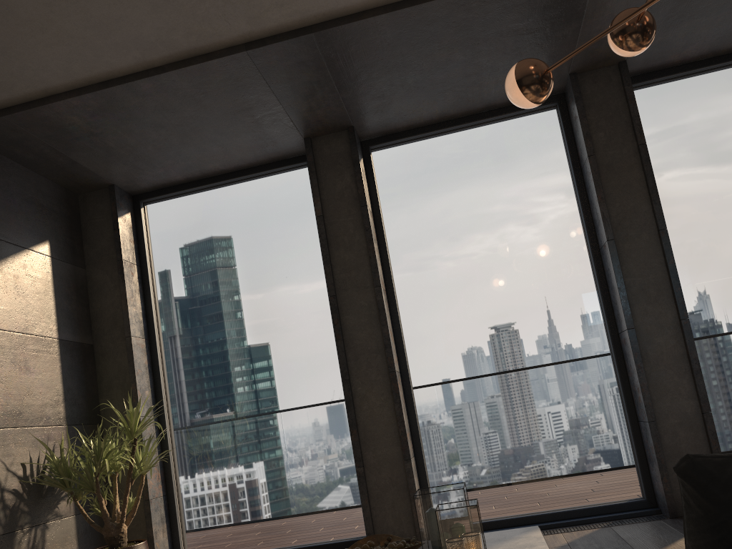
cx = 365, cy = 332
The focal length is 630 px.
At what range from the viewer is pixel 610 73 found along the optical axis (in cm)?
432

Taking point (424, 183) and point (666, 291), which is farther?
point (424, 183)

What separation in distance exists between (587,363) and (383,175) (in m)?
2.04

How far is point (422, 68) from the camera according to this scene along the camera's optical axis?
3.98 m

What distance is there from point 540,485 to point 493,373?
0.83 meters

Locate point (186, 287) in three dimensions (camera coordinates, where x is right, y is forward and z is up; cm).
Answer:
(-142, 499, 36)

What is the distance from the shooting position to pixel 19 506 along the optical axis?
12.3 ft

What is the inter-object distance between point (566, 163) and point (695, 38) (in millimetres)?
1090

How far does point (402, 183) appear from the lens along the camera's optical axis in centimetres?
477

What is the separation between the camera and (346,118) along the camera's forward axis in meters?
4.45

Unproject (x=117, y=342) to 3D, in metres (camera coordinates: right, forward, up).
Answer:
(-1.87, 4.75, -0.07)

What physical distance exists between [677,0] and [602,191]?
116 centimetres

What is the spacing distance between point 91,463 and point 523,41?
149 inches

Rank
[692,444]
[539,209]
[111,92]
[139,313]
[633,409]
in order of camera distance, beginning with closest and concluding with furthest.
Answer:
[111,92]
[692,444]
[633,409]
[539,209]
[139,313]

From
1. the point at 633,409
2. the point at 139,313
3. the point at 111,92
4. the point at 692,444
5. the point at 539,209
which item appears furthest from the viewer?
the point at 139,313

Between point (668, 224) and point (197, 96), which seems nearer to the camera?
point (197, 96)

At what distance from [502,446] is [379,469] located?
889 mm

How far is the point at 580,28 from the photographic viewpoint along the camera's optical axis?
3830 millimetres

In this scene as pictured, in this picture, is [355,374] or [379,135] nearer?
[355,374]

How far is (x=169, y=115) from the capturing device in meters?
4.03

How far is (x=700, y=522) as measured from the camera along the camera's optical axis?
694 mm

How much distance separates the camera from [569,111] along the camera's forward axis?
455 centimetres

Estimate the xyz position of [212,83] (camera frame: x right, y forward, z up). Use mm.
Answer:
(-913, 3757, 1483)
